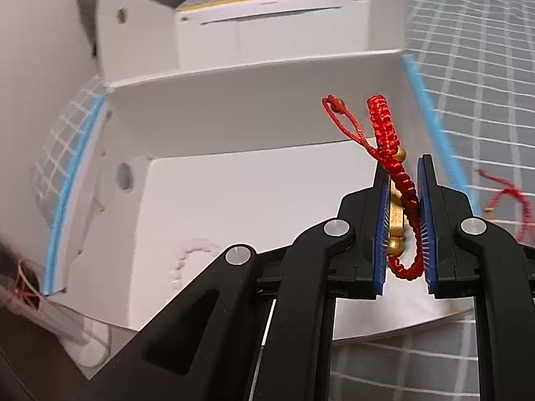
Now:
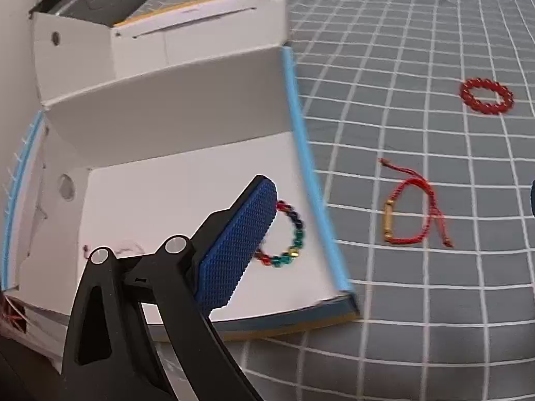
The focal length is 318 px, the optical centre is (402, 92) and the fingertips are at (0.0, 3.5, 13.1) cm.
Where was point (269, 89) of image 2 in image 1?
[379, 94]
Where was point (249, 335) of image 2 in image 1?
[349, 342]
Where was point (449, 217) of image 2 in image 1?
out of view
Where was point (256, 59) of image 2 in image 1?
[373, 63]
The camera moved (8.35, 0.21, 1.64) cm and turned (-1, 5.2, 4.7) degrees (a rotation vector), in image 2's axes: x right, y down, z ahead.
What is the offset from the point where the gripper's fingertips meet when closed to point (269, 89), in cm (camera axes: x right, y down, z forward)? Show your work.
Match in image 1: (379, 94)
Lens distortion: too large to triangulate
Depth ~ 31.0 cm
Right of the camera ~ -13.8 cm
Down from the camera ~ -0.2 cm
Offset = (right, down, depth) - fingertips = (-13.8, -0.2, 31.0) - (0.0, 3.5, 13.1) = (-13.8, -3.7, 17.9) cm
Between the fingers? no
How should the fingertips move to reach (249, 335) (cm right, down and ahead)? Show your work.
Match in image 1: (349, 342)
Lens distortion: too large to triangulate
Depth ~ 16.8 cm
Right of the camera ~ -11.8 cm
Down from the camera ~ 18.8 cm
Offset = (right, down, depth) - fingertips = (-11.8, 18.8, 16.8) - (0.0, 3.5, 13.1) = (-11.8, 15.3, 3.7) cm
Between the fingers? no
